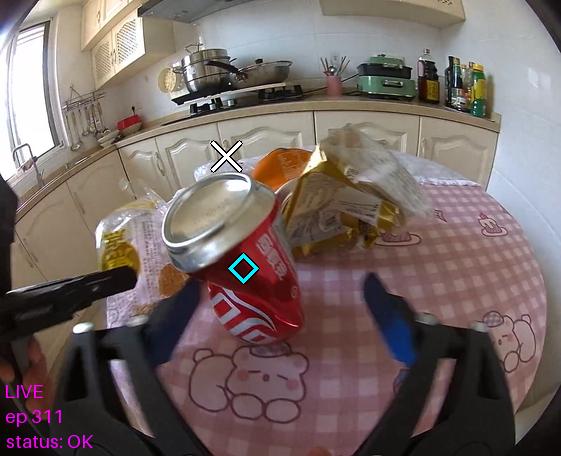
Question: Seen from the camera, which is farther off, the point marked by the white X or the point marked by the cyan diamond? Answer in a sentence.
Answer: The point marked by the white X is further away.

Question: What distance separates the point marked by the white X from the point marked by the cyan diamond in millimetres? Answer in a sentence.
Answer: The distance is about 911 mm.

